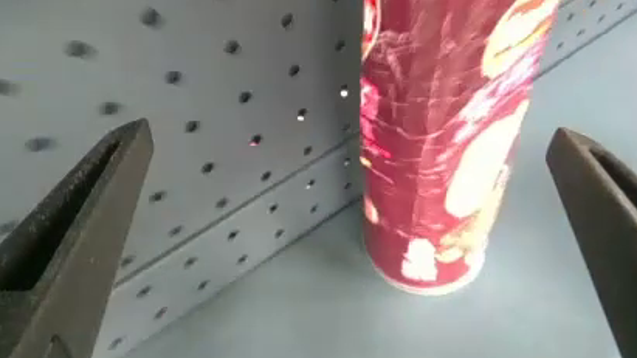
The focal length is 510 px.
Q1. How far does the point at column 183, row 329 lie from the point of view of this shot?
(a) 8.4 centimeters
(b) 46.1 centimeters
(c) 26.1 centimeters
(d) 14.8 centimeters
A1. c

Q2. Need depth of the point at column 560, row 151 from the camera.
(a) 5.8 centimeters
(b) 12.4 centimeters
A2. b

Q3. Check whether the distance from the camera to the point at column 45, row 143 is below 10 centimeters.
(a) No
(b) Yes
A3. a

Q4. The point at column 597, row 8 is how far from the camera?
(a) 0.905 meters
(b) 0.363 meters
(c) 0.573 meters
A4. b

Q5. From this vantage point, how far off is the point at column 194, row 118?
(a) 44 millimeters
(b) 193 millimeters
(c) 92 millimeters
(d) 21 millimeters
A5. b

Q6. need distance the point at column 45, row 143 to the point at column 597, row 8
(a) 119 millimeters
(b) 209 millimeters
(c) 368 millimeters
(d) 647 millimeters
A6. c

